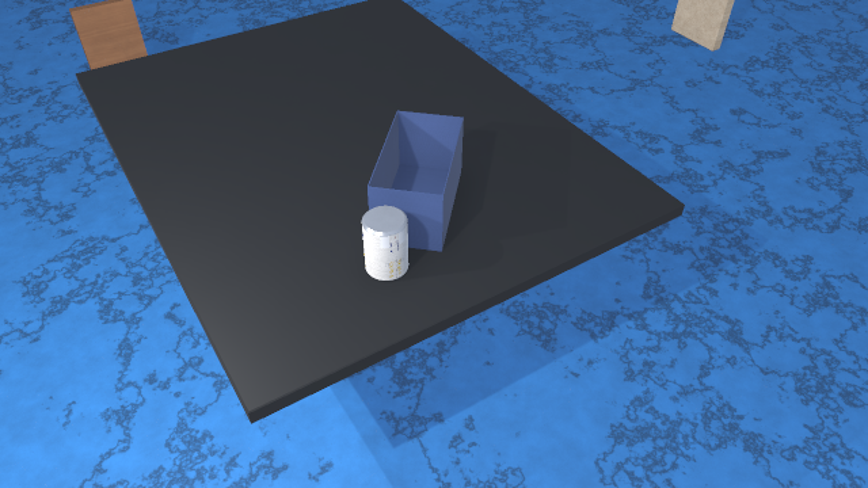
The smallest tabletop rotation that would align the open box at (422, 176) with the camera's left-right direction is 80°.
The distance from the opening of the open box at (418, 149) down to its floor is 4.9 inches.
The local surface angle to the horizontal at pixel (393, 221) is 1°.
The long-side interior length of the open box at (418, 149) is 9.2 inches.
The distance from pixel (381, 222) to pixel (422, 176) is 11.4 inches.
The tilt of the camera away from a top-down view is 47°.
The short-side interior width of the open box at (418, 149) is 4.9 inches.
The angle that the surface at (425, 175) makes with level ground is 0°.
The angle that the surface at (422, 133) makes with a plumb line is 0°.
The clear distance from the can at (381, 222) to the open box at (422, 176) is 0.7 inches.
